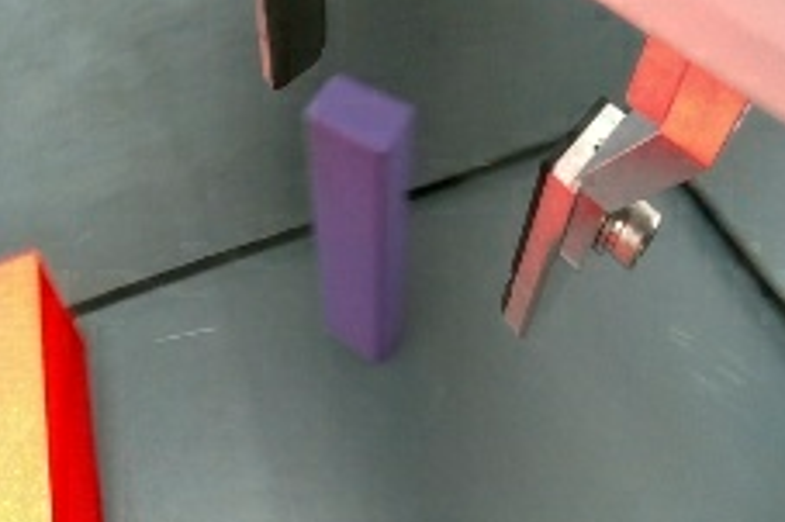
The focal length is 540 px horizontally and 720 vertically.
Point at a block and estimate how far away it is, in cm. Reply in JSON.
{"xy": [361, 136], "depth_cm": 18.4}
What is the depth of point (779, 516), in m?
0.222
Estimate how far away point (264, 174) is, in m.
0.282
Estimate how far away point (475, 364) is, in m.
0.258
